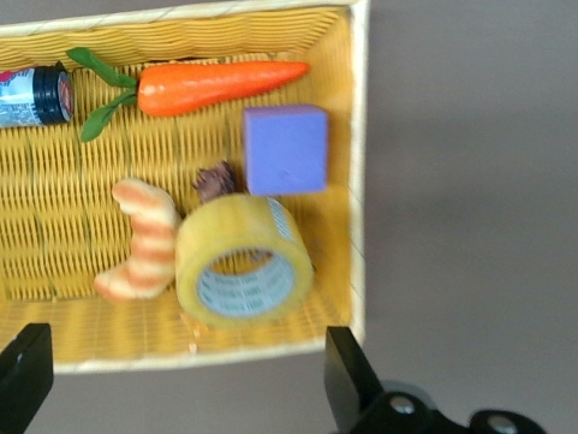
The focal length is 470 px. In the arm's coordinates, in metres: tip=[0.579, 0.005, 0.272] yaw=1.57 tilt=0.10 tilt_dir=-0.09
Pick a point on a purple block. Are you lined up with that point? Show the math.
Purple block: pixel (286, 136)
Where the gripper would land: (210, 178)
Error right in the picture ≈ 0.060 m
Error up in the picture ≈ 0.041 m
Picture right, in the arm's axes = (cos(yaw), sin(yaw)) = (cos(1.57), sin(1.57)) = (0.001, 1.000)
Picture up, in the arm's axes = (-sin(yaw), cos(yaw)) = (-1.000, 0.001)
Move = error right × picture right + error up × picture up = 0.060 × (0.001, 1.000) + 0.041 × (-1.000, 0.001) = (-0.041, 0.060) m
Goal = tip + move = (0.579, 0.005) + (-0.041, 0.060) = (0.538, 0.065) m
Length of the move = √((-0.041)² + 0.060²) = 0.073 m
Lined up (within 0.02 m)? 0.073 ≥ 0.02, so no
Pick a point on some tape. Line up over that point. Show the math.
Tape: pixel (243, 265)
Where the gripper would land: (210, 178)
Error right in the picture ≈ 0.029 m
Error up in the picture ≈ -0.090 m
Picture right, in the arm's axes = (cos(yaw), sin(yaw)) = (cos(1.57), sin(1.57)) = (0.001, 1.000)
Picture up, in the arm's axes = (-sin(yaw), cos(yaw)) = (-1.000, 0.001)
Move = error right × picture right + error up × picture up = 0.029 × (0.001, 1.000) + (-0.090) × (-1.000, 0.001) = (0.090, 0.029) m
Goal = tip + move = (0.579, 0.005) + (0.090, 0.029) = (0.669, 0.034) m
Length of the move = √(0.090² + 0.029²) = 0.095 m
Lined up before the move (within 0.02 m)? 0.095 ≥ 0.02, so no
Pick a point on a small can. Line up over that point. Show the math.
Small can: pixel (33, 96)
Where the gripper would land: (210, 178)
Error right in the picture ≈ -0.134 m
Error up in the picture ≈ 0.072 m
Picture right, in the arm's axes = (cos(yaw), sin(yaw)) = (cos(1.57), sin(1.57)) = (0.001, 1.000)
Picture up, in the arm's axes = (-sin(yaw), cos(yaw)) = (-1.000, 0.001)
Move = error right × picture right + error up × picture up = -0.134 × (0.001, 1.000) + 0.072 × (-1.000, 0.001) = (-0.072, -0.134) m
Goal = tip + move = (0.579, 0.005) + (-0.072, -0.134) = (0.507, -0.129) m
Length of the move = √((-0.072)² + (-0.134)²) = 0.152 m
Lined up before the move (within 0.02 m)? 0.152 ≥ 0.02, so no
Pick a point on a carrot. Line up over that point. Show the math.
Carrot: pixel (168, 88)
Where the gripper would land: (210, 178)
Error right in the picture ≈ -0.032 m
Error up in the picture ≈ 0.077 m
Picture right, in the arm's axes = (cos(yaw), sin(yaw)) = (cos(1.57), sin(1.57)) = (0.001, 1.000)
Picture up, in the arm's axes = (-sin(yaw), cos(yaw)) = (-1.000, 0.001)
Move = error right × picture right + error up × picture up = -0.032 × (0.001, 1.000) + 0.077 × (-1.000, 0.001) = (-0.077, -0.032) m
Goal = tip + move = (0.579, 0.005) + (-0.077, -0.032) = (0.502, -0.027) m
Length of the move = √((-0.077)² + (-0.032)²) = 0.083 m
Lined up before the move (within 0.02 m)? 0.083 ≥ 0.02, so no
